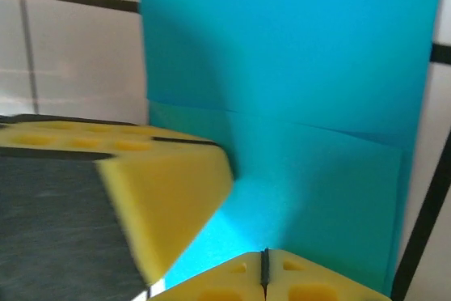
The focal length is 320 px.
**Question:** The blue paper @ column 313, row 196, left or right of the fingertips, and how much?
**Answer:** Looks like 1.4 centimetres to the right.

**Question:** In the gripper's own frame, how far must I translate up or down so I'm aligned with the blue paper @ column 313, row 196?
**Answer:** Move the gripper 2.0 centimetres up.

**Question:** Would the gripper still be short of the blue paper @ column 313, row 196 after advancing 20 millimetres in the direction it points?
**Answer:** No

